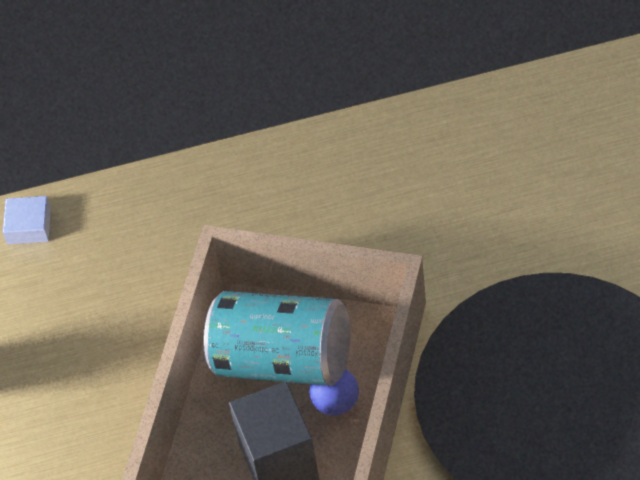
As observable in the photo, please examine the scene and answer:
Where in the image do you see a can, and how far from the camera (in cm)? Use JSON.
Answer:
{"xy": [277, 338], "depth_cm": 173.7}

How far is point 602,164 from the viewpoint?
1.95 metres

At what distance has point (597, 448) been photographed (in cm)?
176.8

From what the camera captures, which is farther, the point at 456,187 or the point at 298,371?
the point at 456,187

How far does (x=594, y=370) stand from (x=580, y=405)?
0.04 m

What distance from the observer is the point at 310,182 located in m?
1.96

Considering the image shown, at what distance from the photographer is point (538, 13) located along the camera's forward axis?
2.91 metres

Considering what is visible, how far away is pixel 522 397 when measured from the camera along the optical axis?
180.3cm

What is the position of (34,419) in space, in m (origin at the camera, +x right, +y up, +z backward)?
(-0.254, -0.160, -1.838)

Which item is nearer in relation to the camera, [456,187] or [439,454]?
[439,454]

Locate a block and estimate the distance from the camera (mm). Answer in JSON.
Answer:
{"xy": [27, 220], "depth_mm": 1941}

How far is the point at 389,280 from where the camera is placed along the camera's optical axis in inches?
72.30

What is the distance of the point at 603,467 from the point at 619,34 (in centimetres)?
123.1

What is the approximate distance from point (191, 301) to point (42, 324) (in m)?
0.17

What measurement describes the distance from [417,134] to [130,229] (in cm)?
28.9

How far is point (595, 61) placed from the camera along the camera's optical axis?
201.7 centimetres

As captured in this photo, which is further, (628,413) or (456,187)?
(456,187)

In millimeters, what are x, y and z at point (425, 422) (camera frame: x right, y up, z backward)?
(91, -157, -1782)

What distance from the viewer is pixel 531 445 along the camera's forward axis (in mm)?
1775
